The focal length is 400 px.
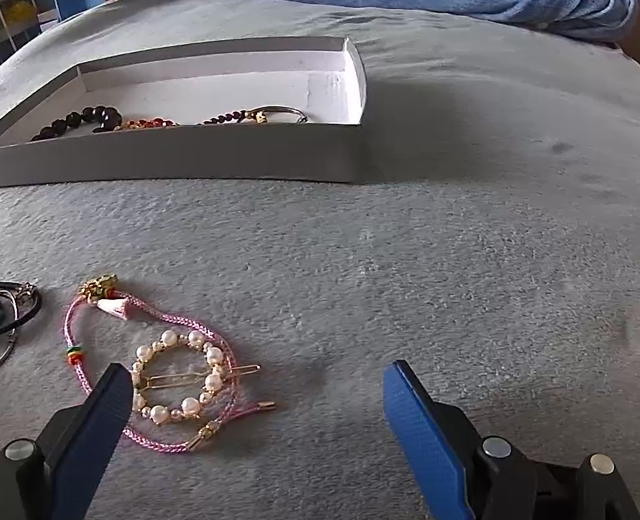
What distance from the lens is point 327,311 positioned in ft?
0.527

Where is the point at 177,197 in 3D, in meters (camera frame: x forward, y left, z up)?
(0.213, 0.080, 0.036)

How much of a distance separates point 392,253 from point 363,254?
1.4cm

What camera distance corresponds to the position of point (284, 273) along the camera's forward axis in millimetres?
175

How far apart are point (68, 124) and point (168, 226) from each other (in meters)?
0.195

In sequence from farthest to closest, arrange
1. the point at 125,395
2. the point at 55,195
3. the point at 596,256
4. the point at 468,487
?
the point at 55,195 → the point at 596,256 → the point at 125,395 → the point at 468,487

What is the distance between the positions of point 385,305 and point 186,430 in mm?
91

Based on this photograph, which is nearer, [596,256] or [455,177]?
[596,256]

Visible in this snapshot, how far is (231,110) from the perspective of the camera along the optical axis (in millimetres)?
292

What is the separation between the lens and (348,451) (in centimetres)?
11.9

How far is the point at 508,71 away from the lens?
412mm

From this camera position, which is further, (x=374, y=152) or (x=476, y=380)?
(x=374, y=152)

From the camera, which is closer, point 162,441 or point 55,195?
point 162,441

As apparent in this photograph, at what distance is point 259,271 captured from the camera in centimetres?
17.6

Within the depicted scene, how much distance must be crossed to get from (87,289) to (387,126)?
22.6cm

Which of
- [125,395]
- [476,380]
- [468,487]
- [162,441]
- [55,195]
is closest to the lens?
[468,487]

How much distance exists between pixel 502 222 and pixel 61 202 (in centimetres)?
26.5

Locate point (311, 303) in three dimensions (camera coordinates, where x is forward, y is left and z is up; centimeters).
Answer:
(16.4, 0.3, -1.8)

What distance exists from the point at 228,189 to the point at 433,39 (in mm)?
429

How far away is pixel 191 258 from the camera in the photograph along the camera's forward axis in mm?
181

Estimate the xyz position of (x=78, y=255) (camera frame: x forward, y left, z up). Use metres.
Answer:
(0.181, 0.125, 0.003)

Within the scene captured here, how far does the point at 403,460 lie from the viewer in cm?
11.7

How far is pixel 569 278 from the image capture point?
176 mm
